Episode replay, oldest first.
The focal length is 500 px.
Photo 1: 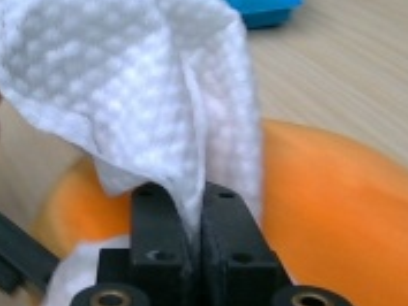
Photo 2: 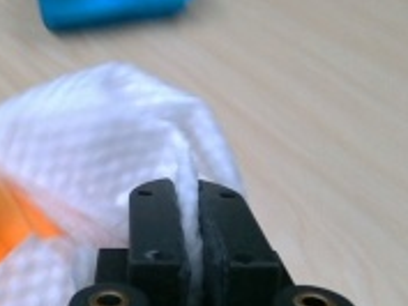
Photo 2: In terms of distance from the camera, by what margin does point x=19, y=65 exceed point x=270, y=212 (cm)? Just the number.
7.4
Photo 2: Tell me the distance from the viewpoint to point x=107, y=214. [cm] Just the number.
10.2
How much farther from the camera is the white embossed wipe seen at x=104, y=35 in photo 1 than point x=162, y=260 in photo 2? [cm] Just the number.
2.2
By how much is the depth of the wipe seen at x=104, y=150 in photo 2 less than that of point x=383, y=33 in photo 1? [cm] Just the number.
27.7
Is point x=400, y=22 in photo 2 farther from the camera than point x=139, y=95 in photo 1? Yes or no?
yes
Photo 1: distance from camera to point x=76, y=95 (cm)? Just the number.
9.6
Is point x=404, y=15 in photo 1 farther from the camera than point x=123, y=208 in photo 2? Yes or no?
yes
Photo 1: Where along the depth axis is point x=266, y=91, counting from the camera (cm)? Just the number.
33.3
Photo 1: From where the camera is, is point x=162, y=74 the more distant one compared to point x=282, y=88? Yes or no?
no
